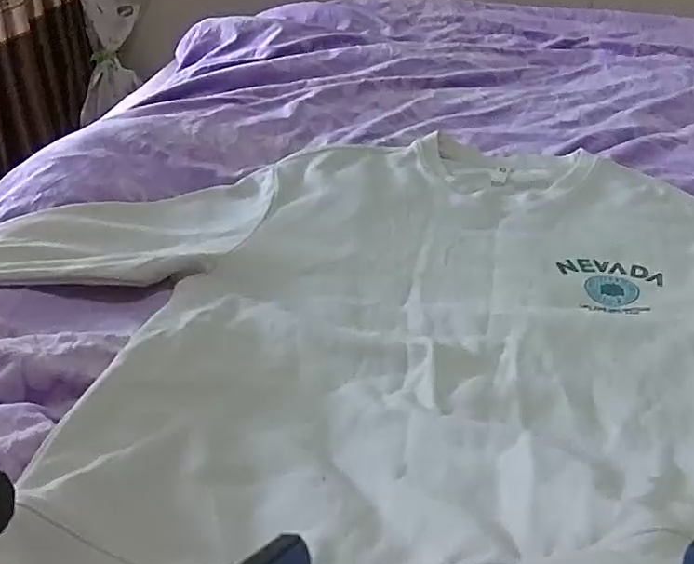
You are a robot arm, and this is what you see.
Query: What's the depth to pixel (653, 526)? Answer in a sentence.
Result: The camera is separated from pixel (653, 526) by 32.3 cm.
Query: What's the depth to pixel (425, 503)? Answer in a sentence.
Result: The camera is separated from pixel (425, 503) by 39.7 cm.
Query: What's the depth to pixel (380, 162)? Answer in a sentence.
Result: The camera is separated from pixel (380, 162) by 77.1 cm.
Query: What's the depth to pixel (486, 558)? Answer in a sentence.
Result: The camera is separated from pixel (486, 558) by 34.2 cm.
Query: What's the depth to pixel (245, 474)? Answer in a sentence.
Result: The camera is separated from pixel (245, 474) by 42.4 cm.
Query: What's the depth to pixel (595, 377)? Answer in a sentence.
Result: The camera is separated from pixel (595, 377) by 49.3 cm.
